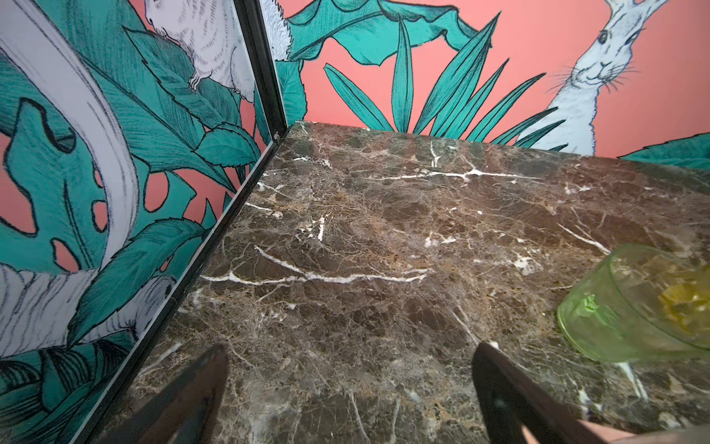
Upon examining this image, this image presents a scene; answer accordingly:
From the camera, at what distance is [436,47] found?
1.299 ft

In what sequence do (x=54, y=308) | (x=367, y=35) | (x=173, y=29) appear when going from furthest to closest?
(x=367, y=35), (x=173, y=29), (x=54, y=308)

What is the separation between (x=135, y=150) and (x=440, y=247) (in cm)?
37.8

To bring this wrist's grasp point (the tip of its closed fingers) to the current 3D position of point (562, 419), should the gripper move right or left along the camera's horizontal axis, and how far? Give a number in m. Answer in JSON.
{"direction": "right", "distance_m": 0.053}

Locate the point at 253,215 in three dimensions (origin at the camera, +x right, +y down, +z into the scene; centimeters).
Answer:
(-14.1, 0.1, 37.6)

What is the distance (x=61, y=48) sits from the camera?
20.4 centimetres

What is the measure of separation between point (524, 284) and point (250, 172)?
0.486 m

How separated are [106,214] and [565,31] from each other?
613mm

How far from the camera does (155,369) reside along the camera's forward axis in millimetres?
253

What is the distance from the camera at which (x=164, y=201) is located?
0.319 metres

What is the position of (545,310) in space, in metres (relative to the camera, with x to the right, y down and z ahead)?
(0.224, 0.101, 0.282)

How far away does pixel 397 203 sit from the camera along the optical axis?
0.384 m

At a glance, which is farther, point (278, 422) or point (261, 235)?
point (261, 235)

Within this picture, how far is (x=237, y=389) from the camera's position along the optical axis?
24.2cm

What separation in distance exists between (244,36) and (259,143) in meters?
0.173

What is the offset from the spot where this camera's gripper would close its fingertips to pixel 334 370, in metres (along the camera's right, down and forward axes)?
(-0.013, 0.095, 0.156)

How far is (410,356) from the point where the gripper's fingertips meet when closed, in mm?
195

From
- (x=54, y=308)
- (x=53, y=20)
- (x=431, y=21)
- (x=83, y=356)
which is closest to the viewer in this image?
(x=53, y=20)

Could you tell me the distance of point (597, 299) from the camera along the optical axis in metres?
0.219

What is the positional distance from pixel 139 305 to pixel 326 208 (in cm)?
26.2

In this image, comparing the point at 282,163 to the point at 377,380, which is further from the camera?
the point at 282,163

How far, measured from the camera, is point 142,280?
1.012 ft

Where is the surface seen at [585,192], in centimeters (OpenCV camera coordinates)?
(37.1, -3.2, 38.9)

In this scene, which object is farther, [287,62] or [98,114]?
[287,62]

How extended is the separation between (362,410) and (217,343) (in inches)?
6.45

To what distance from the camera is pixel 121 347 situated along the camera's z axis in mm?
296

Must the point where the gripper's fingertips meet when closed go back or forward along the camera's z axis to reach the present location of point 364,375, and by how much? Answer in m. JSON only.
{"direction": "forward", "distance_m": 0.153}
